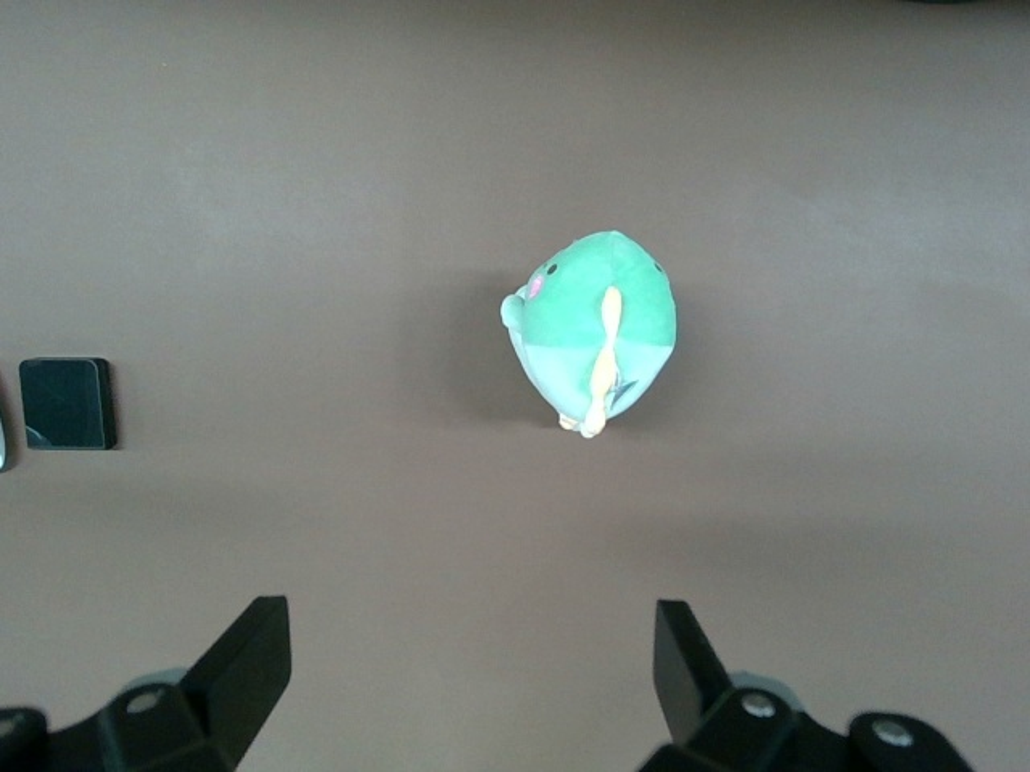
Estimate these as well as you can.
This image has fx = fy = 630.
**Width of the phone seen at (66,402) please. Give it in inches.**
Roughly 3.1 in

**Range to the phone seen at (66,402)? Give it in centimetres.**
Roughly 56.2 cm

